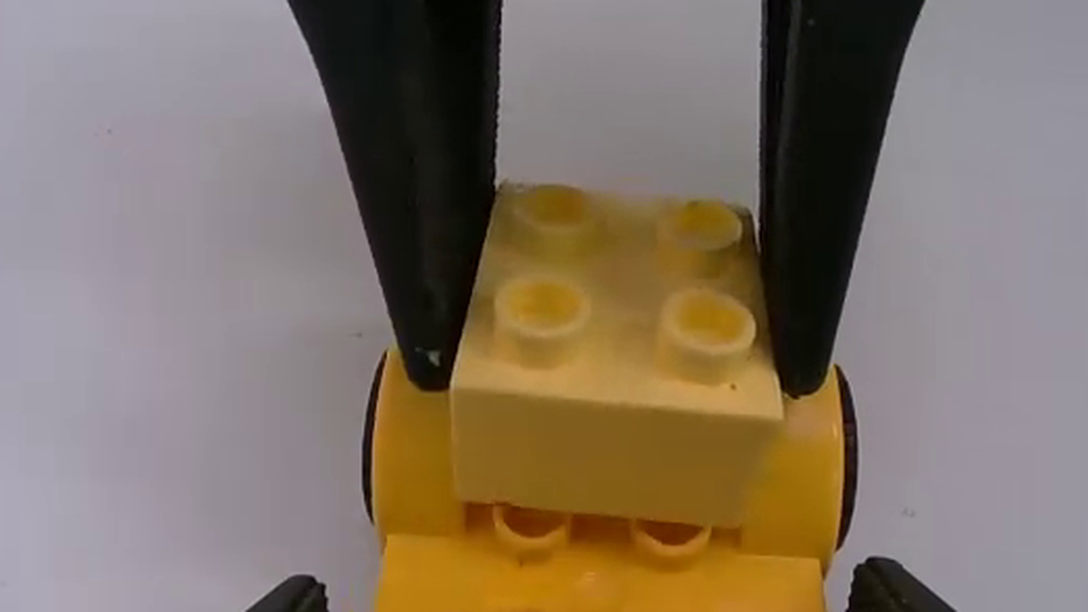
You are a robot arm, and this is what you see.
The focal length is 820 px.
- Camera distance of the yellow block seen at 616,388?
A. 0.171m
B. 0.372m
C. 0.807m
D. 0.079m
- D. 0.079m
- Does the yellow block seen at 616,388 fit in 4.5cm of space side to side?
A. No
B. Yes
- B. Yes
